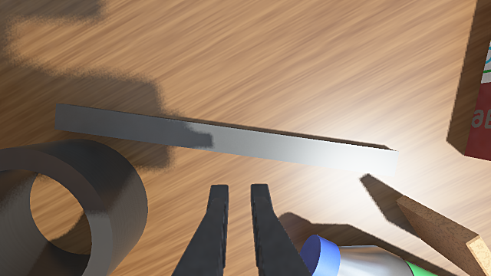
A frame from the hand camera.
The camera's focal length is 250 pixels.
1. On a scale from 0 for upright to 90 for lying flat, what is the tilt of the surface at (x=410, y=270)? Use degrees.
18
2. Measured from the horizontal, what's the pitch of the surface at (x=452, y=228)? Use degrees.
90
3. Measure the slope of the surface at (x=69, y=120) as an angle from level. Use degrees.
0
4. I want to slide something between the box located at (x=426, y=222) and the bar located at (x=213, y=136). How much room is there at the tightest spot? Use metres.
0.020
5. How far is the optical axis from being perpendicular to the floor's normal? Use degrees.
84
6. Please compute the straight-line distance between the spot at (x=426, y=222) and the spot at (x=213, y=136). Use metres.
0.141
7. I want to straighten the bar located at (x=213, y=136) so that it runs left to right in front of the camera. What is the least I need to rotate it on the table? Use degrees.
8
